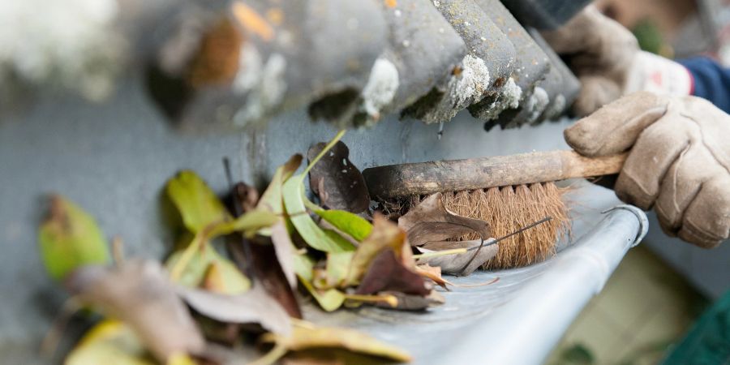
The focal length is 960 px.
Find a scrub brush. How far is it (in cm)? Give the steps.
Location: (499, 195)
Opposite edges: (367, 185), (616, 173)
Size in pixels = √((616 − 367)² + (185 − 173)²) = 249 px
Physical size ≈ 20.3 cm
Depth = focal length × physical size ÷ size in pixels = 960 × 20.3 ÷ 249 = 78.3 cm
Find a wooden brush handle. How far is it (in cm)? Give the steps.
Location: (487, 173)
Opposite edges: (365, 180), (625, 158)
Size in pixels = √((625 − 365)² + (180 − 158)²) = 261 px
Physical size ≈ 21.2 cm
Depth = focal length × physical size ÷ size in pixels = 960 × 21.2 ÷ 261 = 78.0 cm
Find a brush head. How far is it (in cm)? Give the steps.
Location: (513, 218)
Opposite edges: (389, 207), (569, 229)
Size in pixels = √((569 − 389)² + (229 − 207)²) = 181 px
Physical size ≈ 14.8 cm
Depth = focal length × physical size ÷ size in pixels = 960 × 14.8 ÷ 181 = 78.5 cm
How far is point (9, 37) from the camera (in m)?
0.46
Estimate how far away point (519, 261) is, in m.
0.77
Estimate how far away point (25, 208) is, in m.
0.49
